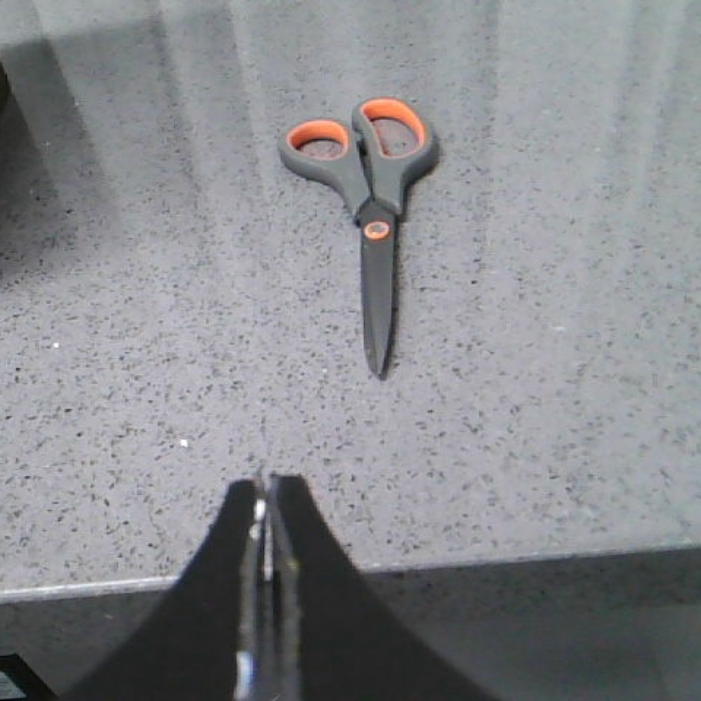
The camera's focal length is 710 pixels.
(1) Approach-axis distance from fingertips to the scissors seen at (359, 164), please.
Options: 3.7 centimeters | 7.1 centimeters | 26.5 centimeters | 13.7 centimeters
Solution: 26.5 centimeters
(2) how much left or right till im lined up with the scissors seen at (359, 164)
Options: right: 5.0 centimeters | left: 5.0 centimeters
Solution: right: 5.0 centimeters
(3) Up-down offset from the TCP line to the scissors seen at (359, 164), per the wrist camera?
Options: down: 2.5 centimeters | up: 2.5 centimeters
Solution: up: 2.5 centimeters
